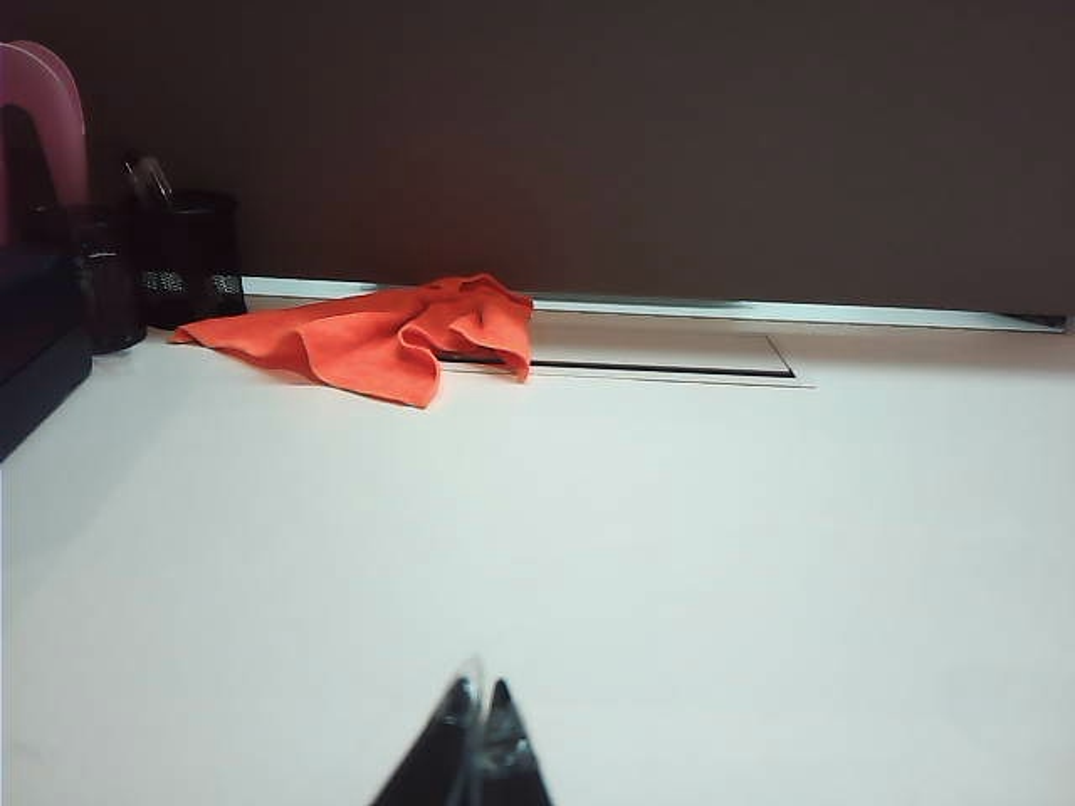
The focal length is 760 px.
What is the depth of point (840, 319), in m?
0.735
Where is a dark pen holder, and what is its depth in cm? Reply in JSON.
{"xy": [185, 242], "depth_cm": 61.4}
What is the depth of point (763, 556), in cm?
39.8
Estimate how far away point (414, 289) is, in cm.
67.3
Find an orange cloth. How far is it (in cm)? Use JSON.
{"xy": [375, 345], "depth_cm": 59.0}
